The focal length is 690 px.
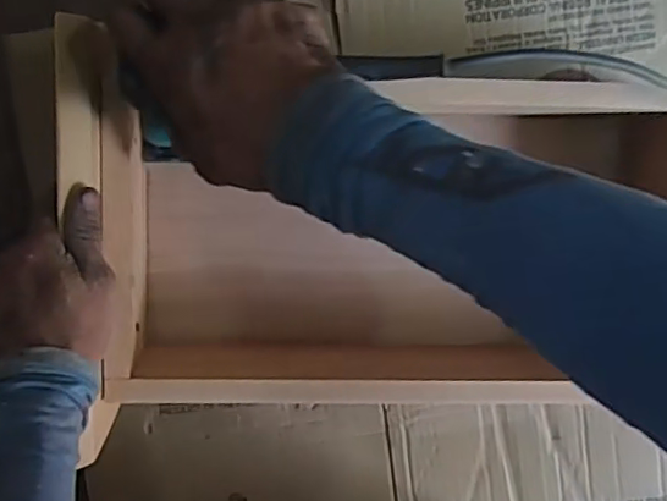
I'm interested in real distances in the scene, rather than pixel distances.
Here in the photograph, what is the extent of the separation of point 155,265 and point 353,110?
14.21 inches

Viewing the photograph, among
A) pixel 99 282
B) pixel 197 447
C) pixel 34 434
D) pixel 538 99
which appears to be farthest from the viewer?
pixel 197 447

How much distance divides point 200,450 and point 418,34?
464 millimetres

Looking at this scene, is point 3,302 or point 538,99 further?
point 538,99

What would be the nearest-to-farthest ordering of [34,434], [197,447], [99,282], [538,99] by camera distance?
[34,434]
[99,282]
[538,99]
[197,447]

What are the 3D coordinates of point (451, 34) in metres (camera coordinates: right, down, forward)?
(0.110, -0.203, 0.656)

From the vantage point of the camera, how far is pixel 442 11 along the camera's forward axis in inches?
25.61

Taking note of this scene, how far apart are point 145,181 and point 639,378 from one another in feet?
1.500

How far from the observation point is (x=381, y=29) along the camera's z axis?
65.2cm

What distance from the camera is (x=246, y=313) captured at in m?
0.648

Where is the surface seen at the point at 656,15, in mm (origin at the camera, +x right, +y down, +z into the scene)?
(301, -220, 669)

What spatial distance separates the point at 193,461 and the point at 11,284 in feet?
1.117

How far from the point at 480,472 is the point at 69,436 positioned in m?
0.457

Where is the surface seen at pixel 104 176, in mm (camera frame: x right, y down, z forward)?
(-171, -55, 504)

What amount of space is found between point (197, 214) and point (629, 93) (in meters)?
0.384

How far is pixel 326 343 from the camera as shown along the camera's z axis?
26.04 inches

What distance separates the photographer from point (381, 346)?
0.659 m

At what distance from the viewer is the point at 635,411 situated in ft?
0.900

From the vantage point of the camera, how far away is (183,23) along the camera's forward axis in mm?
349

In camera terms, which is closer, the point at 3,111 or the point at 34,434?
the point at 34,434

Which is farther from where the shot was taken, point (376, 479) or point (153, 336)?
point (376, 479)

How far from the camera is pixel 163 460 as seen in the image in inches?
28.05

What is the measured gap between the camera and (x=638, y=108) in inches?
22.98
